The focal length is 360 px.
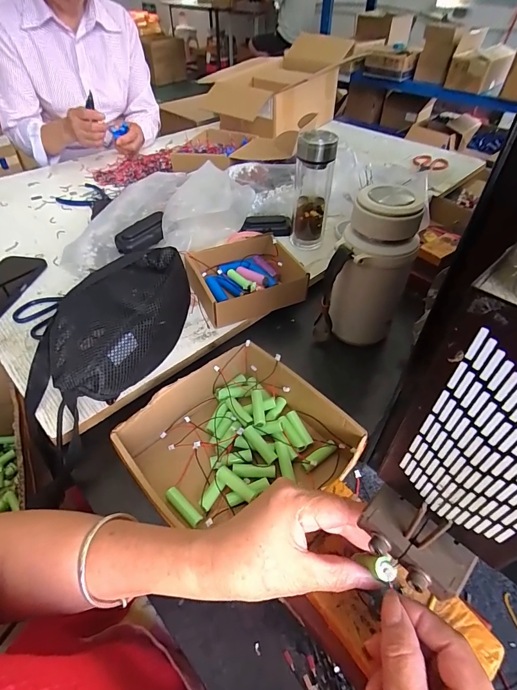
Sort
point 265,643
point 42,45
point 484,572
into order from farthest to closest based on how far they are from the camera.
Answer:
point 42,45, point 484,572, point 265,643

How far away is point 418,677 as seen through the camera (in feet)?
0.610

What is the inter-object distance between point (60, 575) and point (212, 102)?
133.1 centimetres

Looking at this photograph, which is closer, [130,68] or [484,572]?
[484,572]

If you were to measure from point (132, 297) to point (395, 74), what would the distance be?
2.671 meters

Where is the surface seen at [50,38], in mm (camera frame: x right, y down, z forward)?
(-570, -840, 991)

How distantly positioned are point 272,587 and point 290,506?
4.9cm

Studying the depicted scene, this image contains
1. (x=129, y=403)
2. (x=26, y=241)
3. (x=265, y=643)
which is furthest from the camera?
(x=26, y=241)

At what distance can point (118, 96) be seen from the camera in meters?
1.154

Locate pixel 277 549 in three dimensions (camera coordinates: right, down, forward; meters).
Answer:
(0.012, 0.127, 0.224)

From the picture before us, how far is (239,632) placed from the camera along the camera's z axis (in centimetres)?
31.9

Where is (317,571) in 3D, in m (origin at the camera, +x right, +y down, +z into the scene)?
(0.037, 0.142, 0.227)

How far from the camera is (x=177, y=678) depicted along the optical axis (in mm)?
337

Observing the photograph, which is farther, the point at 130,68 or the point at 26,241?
the point at 130,68

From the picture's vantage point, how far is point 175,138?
118.4cm

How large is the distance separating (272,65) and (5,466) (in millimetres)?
1392

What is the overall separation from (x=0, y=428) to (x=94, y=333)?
0.409 m

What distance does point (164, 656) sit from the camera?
35.5 cm

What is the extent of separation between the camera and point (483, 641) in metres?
0.241

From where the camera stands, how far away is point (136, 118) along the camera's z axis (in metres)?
1.113

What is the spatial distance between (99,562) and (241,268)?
0.471 meters

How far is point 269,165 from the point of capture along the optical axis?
81.8 centimetres

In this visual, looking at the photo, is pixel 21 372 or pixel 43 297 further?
pixel 43 297
